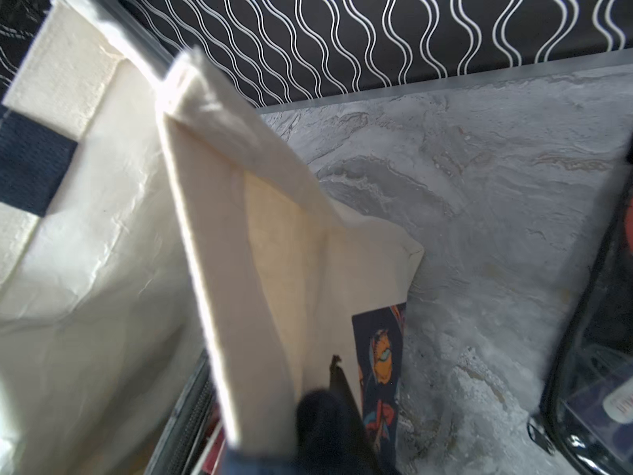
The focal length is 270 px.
Query: Does the point at (384, 25) lie beyond 80 centimeters of the camera?
Result: no
Query: Does the point at (358, 94) lie beyond 80 centimeters of the camera?
Result: no
Query: Does the point at (448, 173) lie beyond 70 centimeters of the camera?
Result: no
Query: Does the point at (424, 323) lie beyond 40 centimeters of the camera?
Result: no
Query: Does the point at (232, 76) lie beyond 30 centimeters of the camera?
Result: yes
Query: Does the point at (527, 83) lie beyond 15 centimeters of the camera?
Result: yes
